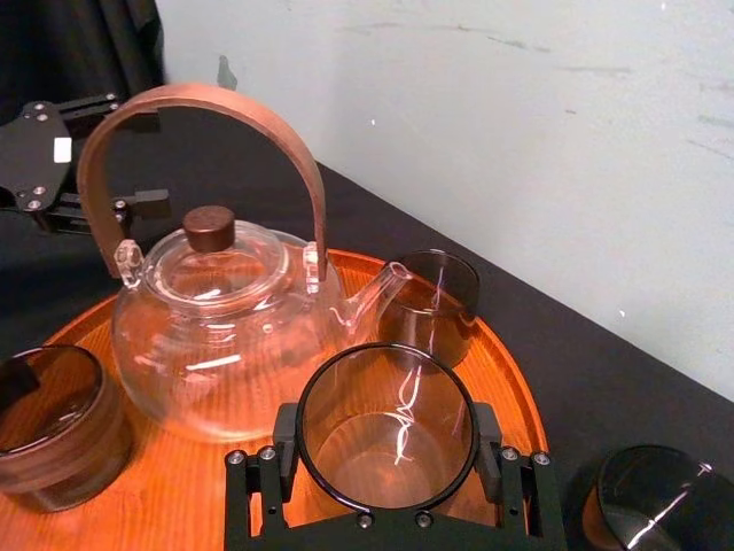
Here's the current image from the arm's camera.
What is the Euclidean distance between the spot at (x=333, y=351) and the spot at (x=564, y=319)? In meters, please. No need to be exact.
0.20 m
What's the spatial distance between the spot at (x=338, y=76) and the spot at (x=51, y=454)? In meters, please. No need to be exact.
0.44 m
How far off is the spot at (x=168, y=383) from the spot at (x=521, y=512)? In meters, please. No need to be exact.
0.18 m
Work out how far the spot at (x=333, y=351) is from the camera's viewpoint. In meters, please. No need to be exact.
0.27 m
